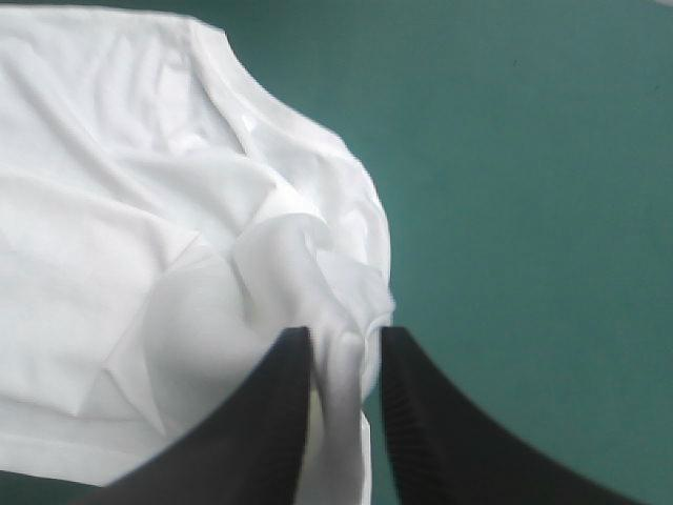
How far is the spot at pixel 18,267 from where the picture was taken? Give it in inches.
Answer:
14.4 inches
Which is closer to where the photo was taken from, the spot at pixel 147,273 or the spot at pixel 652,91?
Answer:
The spot at pixel 147,273
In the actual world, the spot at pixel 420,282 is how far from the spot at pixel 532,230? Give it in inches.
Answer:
4.1 inches
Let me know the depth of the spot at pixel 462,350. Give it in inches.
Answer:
14.9 inches
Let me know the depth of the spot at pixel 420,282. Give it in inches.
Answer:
15.5 inches
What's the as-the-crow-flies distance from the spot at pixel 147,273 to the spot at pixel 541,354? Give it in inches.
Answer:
11.5 inches
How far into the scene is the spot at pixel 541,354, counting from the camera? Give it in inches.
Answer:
15.1 inches
